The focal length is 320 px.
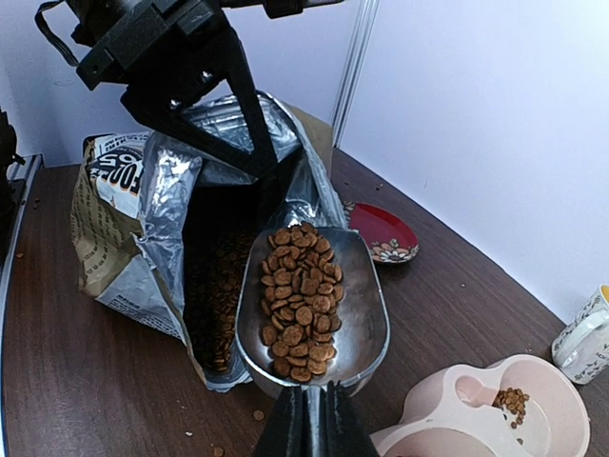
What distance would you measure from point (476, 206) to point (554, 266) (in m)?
0.194

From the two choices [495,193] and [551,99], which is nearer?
[551,99]

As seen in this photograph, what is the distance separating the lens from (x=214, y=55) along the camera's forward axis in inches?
5.29

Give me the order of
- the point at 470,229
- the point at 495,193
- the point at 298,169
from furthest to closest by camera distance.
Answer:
the point at 470,229 > the point at 495,193 > the point at 298,169

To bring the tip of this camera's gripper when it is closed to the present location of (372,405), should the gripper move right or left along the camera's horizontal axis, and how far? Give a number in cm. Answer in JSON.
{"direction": "right", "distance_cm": 5.6}

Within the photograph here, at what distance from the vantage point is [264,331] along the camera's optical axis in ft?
0.437

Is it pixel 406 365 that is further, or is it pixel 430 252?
pixel 430 252

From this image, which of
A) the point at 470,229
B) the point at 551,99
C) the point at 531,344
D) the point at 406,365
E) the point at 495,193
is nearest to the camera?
the point at 406,365

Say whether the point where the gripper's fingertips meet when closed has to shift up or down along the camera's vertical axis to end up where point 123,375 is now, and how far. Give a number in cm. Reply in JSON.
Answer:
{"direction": "down", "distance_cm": 7.3}

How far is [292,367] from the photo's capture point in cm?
12.7

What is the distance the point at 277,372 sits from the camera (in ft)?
0.396

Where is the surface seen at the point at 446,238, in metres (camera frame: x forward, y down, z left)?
(0.557, 0.022, -0.252)

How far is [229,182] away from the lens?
191 millimetres

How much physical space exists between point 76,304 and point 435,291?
44.2 centimetres

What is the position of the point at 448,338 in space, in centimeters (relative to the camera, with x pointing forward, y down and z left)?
(34.9, 13.5, -16.8)

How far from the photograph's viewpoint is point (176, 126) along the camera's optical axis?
0.149 m

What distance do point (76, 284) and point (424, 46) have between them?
0.754 meters

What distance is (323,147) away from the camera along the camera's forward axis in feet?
0.581

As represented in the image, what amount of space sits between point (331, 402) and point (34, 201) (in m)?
0.522

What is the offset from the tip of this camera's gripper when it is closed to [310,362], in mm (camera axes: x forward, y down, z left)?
(38, 4, 1)

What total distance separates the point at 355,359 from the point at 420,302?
0.299 m

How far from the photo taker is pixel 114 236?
0.702 ft

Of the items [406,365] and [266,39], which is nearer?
[406,365]

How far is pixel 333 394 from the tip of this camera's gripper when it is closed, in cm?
1.4

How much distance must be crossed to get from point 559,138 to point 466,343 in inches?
14.95

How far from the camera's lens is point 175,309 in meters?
0.179

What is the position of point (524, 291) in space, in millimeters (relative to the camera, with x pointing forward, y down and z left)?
(466, 113, -373)
